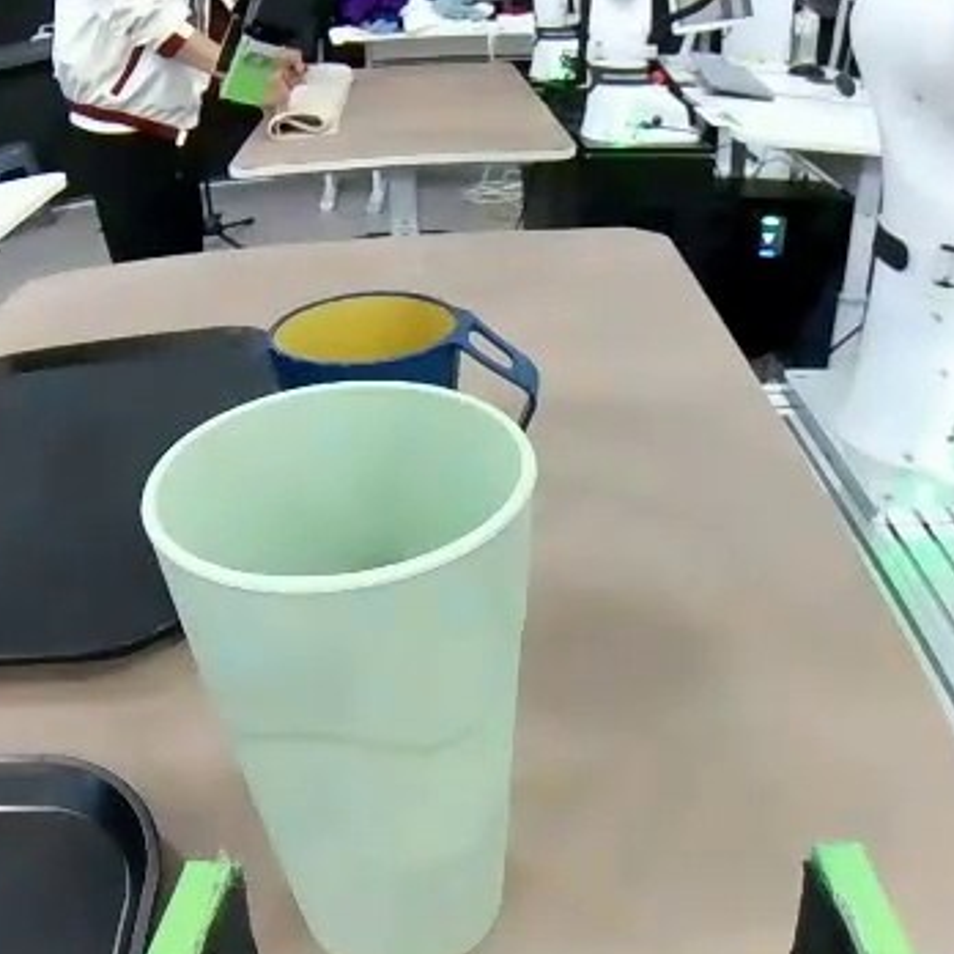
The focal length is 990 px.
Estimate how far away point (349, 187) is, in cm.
397.1
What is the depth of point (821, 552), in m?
0.46
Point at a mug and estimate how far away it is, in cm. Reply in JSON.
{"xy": [357, 327], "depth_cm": 41.8}
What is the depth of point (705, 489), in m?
0.51
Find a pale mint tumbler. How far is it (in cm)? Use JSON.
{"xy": [341, 530], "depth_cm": 26.4}
